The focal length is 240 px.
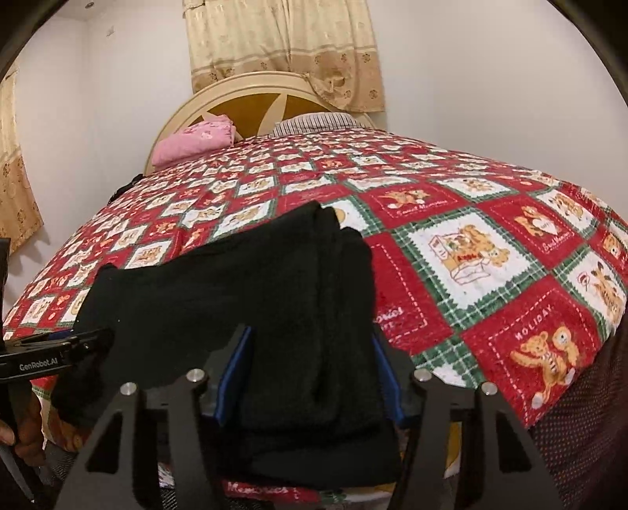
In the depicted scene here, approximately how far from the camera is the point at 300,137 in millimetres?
1090

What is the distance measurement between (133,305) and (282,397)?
157 mm

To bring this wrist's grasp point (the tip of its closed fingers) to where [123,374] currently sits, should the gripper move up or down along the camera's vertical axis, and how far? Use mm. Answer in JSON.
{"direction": "down", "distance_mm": 36}

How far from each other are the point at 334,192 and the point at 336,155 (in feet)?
1.315

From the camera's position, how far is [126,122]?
122.1 centimetres

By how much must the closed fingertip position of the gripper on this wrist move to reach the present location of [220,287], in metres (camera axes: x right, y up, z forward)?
(-0.055, 0.025, 0.015)

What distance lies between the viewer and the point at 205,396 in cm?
6.5

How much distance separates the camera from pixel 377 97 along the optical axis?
4.640ft

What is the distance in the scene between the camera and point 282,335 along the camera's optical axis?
0.108 meters

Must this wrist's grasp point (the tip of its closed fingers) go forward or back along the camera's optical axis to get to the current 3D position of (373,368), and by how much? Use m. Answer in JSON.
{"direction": "back", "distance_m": 0.040}

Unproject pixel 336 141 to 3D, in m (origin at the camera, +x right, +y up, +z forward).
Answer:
(0.115, 0.502, 0.858)

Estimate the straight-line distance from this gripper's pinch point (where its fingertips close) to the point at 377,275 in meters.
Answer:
0.053

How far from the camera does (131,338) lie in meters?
0.140

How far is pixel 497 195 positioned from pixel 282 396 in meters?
0.241

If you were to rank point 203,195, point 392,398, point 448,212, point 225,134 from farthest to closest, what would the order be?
point 225,134 → point 203,195 → point 448,212 → point 392,398

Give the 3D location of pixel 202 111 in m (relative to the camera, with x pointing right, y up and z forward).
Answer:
(-0.736, 1.108, 1.327)

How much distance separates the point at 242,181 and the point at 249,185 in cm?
7.3

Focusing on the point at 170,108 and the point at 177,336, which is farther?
the point at 170,108

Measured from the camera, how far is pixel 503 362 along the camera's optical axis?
0.077 meters

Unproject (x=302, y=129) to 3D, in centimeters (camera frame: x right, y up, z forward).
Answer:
(-2.9, 83.8, 128.5)

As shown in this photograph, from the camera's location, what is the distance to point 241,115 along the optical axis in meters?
1.404

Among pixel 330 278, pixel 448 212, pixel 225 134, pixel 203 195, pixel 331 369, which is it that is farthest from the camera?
pixel 225 134

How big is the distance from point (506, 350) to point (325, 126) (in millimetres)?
1486

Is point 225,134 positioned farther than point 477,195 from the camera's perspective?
Yes

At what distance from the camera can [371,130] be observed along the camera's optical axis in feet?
3.715

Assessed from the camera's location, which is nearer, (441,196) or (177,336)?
(177,336)

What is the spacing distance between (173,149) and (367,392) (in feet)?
5.127
